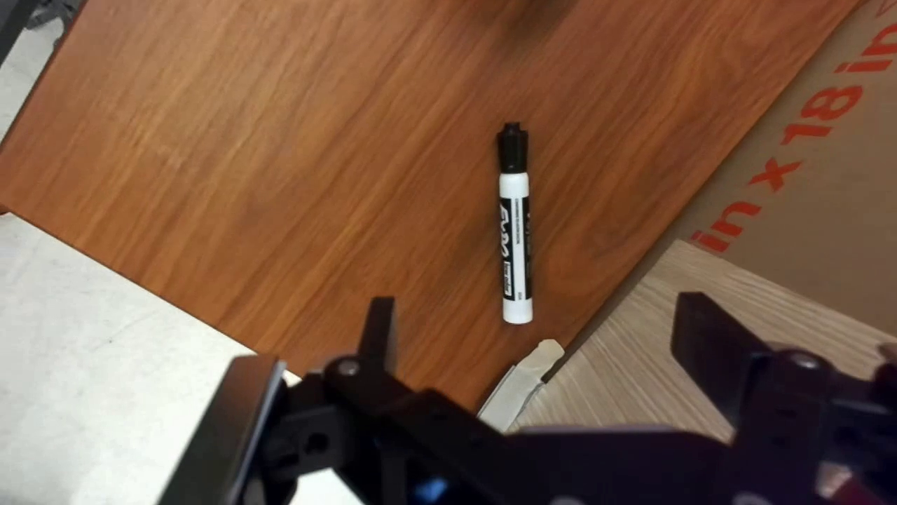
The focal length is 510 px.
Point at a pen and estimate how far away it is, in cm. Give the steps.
Pixel: (517, 231)
Edges: (512, 122), (517, 324)
Apparent span = sqrt((517 - 512)**2 + (324 - 122)**2) = 202 px
True span ~ 11.9 cm
Depth = focal length * true span / apparent span = 510 * 11.9 / 202 = 30.0 cm
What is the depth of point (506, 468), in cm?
7.6
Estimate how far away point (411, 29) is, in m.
0.27
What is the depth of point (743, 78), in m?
0.30
